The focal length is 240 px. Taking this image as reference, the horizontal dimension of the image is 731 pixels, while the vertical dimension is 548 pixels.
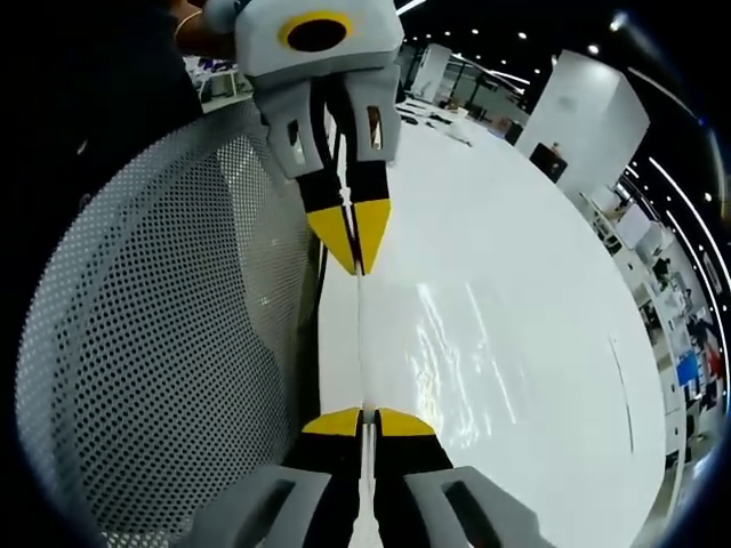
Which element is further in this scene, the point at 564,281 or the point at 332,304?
the point at 564,281

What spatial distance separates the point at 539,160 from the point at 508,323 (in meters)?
2.569

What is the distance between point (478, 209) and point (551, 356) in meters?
0.289

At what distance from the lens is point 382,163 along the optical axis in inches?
4.82

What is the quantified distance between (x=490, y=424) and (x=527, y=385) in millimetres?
74

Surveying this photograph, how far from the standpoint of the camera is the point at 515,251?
1.160 ft

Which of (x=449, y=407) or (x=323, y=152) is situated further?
(x=449, y=407)

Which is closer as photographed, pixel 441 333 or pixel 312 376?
pixel 312 376

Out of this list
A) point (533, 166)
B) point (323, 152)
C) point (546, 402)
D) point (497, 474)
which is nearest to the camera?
point (323, 152)

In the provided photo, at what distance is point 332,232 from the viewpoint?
0.456 ft

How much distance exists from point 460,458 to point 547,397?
0.476ft

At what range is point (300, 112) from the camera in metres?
0.100

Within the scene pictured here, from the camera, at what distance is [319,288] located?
0.226 metres

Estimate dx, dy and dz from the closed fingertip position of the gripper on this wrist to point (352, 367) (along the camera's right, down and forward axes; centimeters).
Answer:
(-2.3, 0.6, 6.0)

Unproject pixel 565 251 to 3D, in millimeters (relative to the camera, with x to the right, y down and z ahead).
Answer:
(494, -99, 442)

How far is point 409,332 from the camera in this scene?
0.716 feet

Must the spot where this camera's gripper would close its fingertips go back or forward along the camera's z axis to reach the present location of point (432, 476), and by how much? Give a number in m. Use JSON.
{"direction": "back", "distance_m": 0.080}

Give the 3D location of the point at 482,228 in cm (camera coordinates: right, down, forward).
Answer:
(19.4, -10.5, 36.2)

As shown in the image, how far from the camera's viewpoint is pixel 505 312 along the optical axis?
264 millimetres

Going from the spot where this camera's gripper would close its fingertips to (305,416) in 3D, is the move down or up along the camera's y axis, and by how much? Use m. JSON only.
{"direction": "down", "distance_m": 0.041}

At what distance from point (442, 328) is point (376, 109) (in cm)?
19.8

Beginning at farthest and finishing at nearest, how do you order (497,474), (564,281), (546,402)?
(564,281) → (546,402) → (497,474)

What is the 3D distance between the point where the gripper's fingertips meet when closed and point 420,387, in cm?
7.6

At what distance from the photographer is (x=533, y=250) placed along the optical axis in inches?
14.93

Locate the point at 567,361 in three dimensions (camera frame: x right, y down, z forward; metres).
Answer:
(0.286, 0.100, 0.246)

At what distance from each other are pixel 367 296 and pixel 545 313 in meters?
0.273

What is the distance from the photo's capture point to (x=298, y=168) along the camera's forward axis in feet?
0.386
